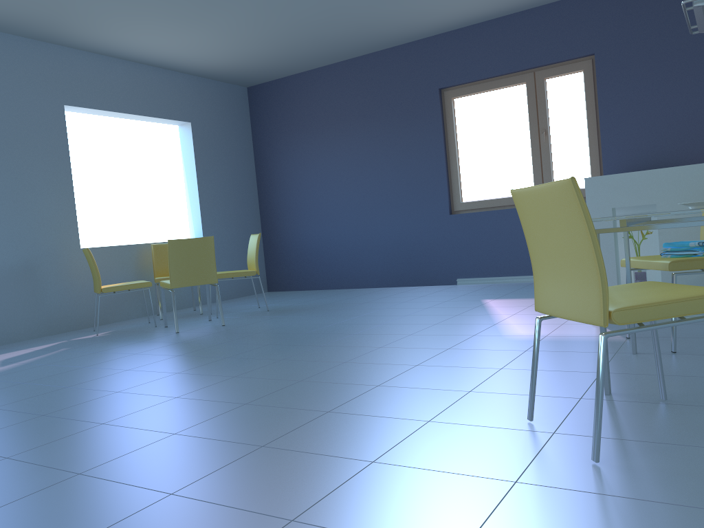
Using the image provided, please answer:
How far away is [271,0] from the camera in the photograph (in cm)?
479

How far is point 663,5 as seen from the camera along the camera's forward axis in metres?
4.98

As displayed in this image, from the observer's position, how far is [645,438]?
1616 millimetres

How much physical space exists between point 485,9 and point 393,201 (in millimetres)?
2047

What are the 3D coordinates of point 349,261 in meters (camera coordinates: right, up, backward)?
(-0.03, 0.03, -6.84)

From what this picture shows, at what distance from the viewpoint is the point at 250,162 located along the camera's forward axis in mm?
7377

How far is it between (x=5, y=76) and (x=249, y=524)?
489 cm

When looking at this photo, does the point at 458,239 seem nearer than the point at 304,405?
No

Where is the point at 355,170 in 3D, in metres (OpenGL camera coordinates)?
(0.04, 1.03, -6.68)

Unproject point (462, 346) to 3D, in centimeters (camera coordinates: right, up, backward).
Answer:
(56, -41, -307)

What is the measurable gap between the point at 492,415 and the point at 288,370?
47.3 inches

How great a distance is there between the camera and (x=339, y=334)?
3.79 meters

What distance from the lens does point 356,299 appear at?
5.72 m

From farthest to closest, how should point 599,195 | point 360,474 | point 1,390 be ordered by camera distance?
point 599,195
point 1,390
point 360,474

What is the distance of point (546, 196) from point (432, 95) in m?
4.82

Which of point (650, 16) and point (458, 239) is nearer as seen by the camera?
point (650, 16)

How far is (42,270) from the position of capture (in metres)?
5.11

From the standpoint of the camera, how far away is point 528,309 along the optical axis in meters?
4.07

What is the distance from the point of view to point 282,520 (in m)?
1.34

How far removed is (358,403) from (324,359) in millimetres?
861

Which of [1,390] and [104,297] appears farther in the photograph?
[104,297]

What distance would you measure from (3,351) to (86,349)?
30.7 inches

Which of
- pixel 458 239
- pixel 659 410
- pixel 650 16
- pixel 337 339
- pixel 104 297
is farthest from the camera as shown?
pixel 458 239
